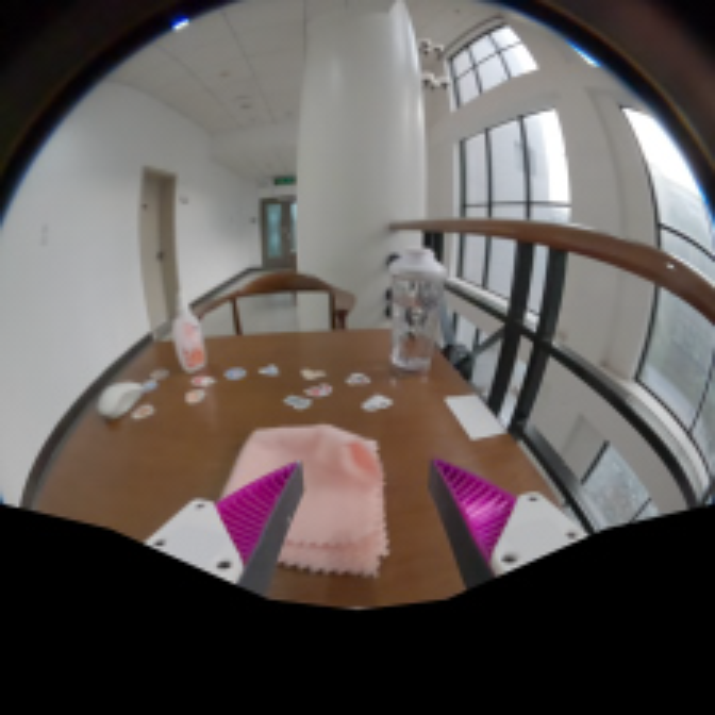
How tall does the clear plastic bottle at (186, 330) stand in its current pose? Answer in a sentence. It stands 123 mm high.
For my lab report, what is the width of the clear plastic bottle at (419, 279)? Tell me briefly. 65 mm or so.
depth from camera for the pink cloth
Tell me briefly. 204 mm from the camera.
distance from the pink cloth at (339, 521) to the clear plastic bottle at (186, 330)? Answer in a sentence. It comes to 410 mm.
